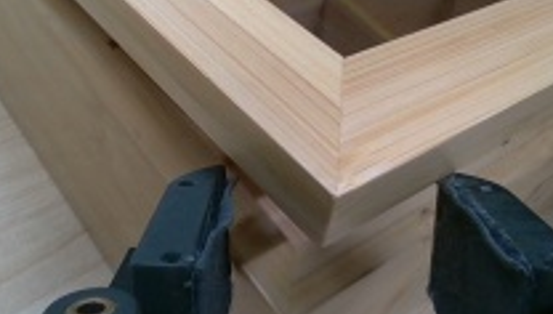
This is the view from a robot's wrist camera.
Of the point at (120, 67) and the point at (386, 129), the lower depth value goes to the point at (386, 129).
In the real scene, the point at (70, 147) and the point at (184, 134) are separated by 7.6 centimeters, point to point.
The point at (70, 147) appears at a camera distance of 17.3 centimeters.
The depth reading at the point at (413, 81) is 9.3 centimeters.
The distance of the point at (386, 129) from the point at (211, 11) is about 3.7 centimeters.
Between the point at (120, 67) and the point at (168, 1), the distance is 2.8 centimeters.
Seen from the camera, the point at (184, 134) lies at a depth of 11.1 centimeters.
